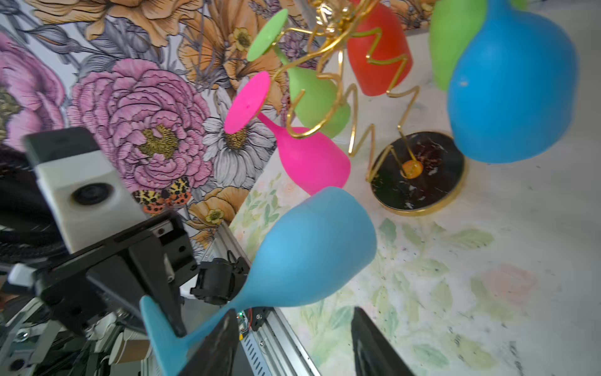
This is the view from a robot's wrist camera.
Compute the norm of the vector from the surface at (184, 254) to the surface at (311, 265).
14.0 centimeters

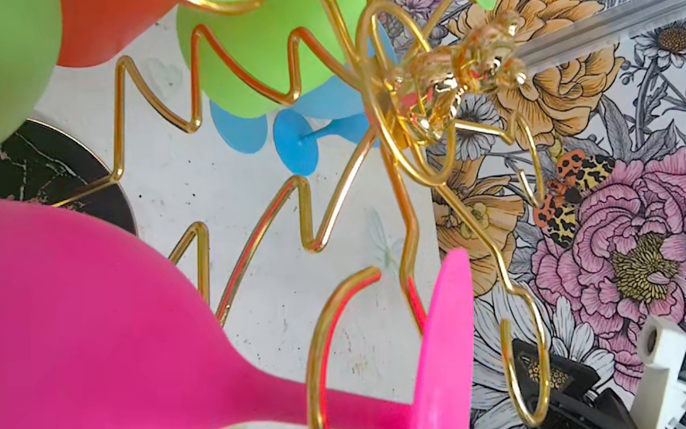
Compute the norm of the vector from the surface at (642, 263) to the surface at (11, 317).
81.1 centimeters

